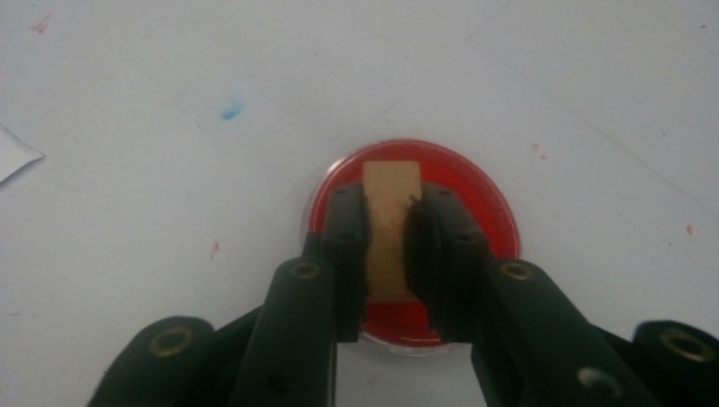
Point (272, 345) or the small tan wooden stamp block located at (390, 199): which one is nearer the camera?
point (272, 345)

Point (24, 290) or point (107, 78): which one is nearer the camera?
point (24, 290)

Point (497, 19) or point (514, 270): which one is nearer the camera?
point (514, 270)

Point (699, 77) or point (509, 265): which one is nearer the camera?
point (509, 265)

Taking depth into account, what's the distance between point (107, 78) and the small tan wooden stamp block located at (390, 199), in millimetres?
approximately 140 millimeters

